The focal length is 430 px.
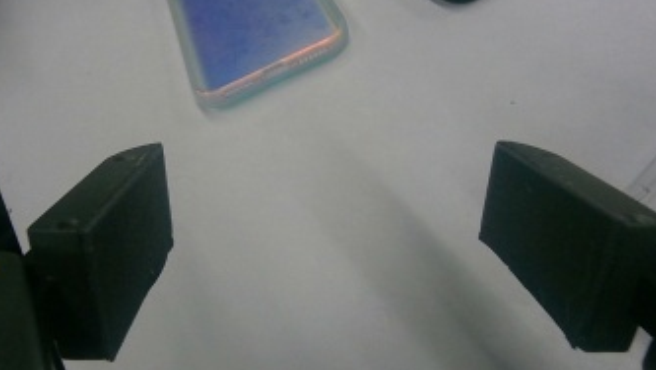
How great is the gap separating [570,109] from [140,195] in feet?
0.46

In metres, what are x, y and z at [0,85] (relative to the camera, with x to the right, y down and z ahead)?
(-0.193, -0.059, 0.236)

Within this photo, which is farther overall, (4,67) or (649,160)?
(4,67)

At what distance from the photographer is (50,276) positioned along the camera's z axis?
0.213 ft

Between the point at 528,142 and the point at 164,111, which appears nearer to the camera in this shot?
the point at 528,142

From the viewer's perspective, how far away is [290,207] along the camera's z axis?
159 mm

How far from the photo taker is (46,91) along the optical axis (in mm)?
224

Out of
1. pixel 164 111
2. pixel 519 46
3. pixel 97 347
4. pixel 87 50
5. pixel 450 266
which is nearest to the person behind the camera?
pixel 97 347

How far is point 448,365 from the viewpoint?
12.5 cm

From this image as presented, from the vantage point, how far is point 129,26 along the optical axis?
9.08 inches

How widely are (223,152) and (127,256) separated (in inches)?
4.12

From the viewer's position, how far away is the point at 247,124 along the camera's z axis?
18.1cm

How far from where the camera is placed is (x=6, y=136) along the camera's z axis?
0.706 ft

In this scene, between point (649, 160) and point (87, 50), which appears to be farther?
point (87, 50)

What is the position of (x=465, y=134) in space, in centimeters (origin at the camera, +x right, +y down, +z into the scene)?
(4.8, -1.8, 15.5)

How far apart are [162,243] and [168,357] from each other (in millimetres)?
71

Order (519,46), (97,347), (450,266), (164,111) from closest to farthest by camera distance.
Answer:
(97,347)
(450,266)
(519,46)
(164,111)

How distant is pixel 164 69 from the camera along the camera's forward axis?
0.683 ft

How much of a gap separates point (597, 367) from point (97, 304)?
0.401 feet

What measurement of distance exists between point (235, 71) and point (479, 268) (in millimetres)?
133

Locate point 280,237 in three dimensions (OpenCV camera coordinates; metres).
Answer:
(-0.017, 0.019, 0.155)

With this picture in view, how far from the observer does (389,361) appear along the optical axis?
0.13 m

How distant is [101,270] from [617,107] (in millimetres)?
160
